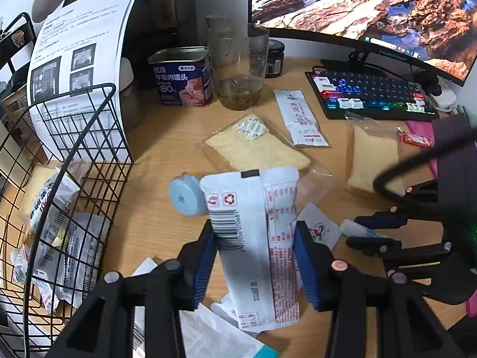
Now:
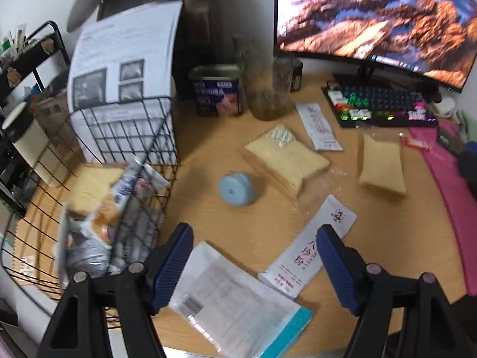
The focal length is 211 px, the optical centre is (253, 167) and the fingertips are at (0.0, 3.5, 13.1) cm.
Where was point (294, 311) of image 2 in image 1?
[256, 349]
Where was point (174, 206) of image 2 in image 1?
[123, 212]
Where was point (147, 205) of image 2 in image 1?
[87, 214]
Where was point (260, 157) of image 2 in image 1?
[223, 153]
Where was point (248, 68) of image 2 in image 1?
[213, 48]
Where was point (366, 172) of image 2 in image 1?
[356, 173]
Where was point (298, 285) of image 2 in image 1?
[263, 318]
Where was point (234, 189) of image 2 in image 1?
[184, 195]
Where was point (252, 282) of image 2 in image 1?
[204, 313]
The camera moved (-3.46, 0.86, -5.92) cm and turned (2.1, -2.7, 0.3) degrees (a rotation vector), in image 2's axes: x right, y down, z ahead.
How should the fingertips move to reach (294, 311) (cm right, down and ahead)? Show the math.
In image 1: (256, 349)
Lens distortion: too large to triangulate
Estimated depth: about 18.3 cm
Right of the camera: about 4.3 cm
Down from the camera: about 15.3 cm
From the fingertips = (right, down, depth) - fingertips = (4.3, 15.3, 18.3) - (0.0, 3.5, 13.1) = (4.3, 11.8, 5.2) cm
Between the fingers? no
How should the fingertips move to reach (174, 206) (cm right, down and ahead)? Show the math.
In image 1: (123, 212)
Lens distortion: too large to triangulate
Estimated depth: about 27.8 cm
Right of the camera: about -11.1 cm
Down from the camera: about 5.4 cm
From the fingertips = (right, down, depth) - fingertips = (-11.1, 5.4, 27.8) - (0.0, 3.5, 13.1) = (-11.1, 1.9, 14.7) cm
Between the fingers? no
